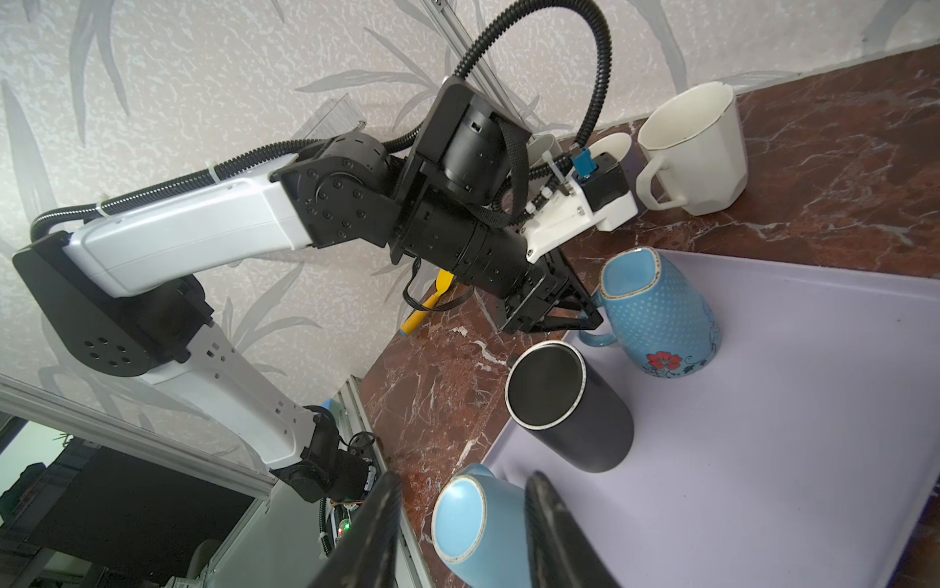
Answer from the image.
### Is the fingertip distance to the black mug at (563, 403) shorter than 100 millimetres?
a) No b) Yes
a

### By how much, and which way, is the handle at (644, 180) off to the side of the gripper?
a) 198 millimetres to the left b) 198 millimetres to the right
b

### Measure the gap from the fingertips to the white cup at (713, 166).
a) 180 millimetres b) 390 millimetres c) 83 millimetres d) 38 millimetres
b

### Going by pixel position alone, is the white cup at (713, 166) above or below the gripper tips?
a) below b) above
b

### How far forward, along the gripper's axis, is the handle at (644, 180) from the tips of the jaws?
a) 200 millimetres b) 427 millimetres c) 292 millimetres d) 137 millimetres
c

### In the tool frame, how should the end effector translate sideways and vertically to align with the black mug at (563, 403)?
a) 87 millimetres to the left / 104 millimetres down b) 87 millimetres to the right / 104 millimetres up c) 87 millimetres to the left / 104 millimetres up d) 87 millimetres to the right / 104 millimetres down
d

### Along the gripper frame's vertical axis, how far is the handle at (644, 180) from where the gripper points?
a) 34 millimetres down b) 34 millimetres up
b

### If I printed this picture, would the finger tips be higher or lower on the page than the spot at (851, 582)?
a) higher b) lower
a

